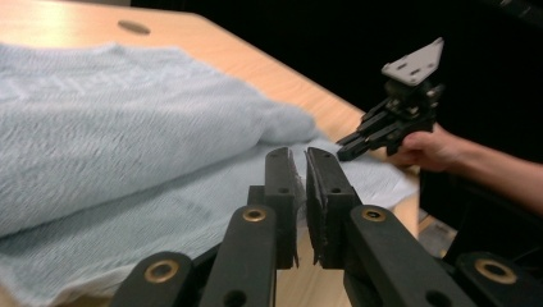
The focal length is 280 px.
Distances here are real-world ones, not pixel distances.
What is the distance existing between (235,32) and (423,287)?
146.2cm

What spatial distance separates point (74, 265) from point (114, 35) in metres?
0.371

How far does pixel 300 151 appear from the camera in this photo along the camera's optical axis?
0.338 m

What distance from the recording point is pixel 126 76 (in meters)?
0.338

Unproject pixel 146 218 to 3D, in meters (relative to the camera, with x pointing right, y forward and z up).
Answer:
(-0.088, 0.196, -0.045)

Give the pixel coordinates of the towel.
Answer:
[128,128]

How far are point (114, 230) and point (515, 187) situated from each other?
49.0 centimetres

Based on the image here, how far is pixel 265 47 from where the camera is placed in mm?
1318

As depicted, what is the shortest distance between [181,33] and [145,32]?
0.080 m

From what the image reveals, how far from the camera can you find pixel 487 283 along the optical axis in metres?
0.050

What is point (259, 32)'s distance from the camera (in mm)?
1303

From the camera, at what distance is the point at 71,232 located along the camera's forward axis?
168 mm

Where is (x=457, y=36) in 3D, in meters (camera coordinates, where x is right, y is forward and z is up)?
(0.680, 1.007, 0.429)

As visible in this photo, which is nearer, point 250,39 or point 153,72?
point 153,72

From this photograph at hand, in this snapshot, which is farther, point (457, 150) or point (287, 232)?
point (457, 150)

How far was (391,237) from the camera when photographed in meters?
0.062

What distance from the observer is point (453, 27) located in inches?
39.42

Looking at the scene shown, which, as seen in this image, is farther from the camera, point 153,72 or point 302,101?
point 302,101
